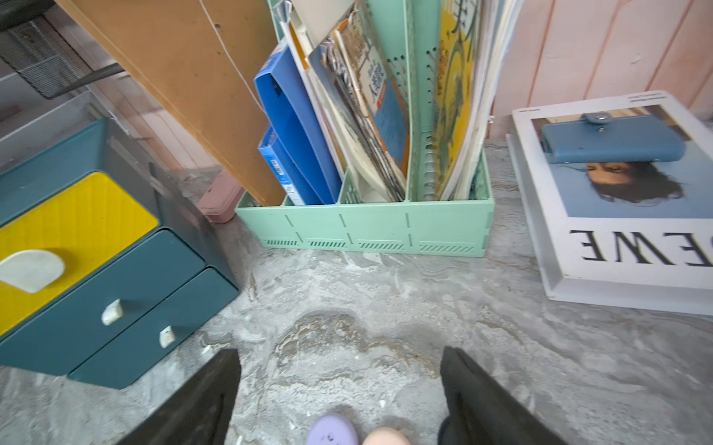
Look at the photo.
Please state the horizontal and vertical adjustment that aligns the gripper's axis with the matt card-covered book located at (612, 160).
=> right 29.7 centimeters / up 2.0 centimeters
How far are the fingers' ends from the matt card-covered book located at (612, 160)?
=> 36.7 centimeters
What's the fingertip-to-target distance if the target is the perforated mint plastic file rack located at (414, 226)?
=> 21.6 centimeters
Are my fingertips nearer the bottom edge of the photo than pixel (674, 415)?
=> no
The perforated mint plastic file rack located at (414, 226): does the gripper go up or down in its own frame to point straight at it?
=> down
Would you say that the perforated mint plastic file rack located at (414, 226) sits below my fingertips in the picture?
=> no
